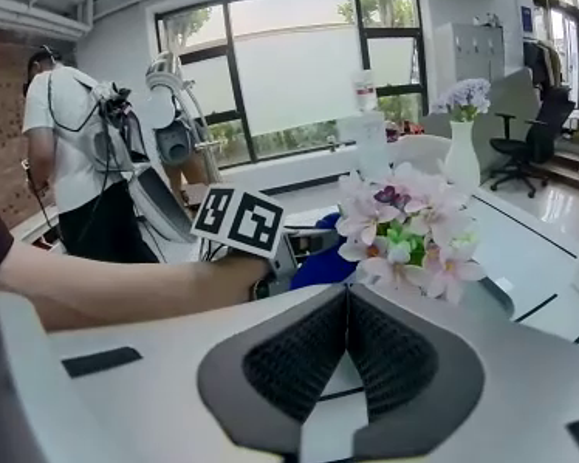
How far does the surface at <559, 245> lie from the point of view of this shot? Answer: approximately 0.8 ft
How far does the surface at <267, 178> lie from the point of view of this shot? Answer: approximately 9.6 ft
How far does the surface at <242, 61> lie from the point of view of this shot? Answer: approximately 8.0 ft
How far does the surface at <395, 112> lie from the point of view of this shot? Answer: approximately 9.1 ft
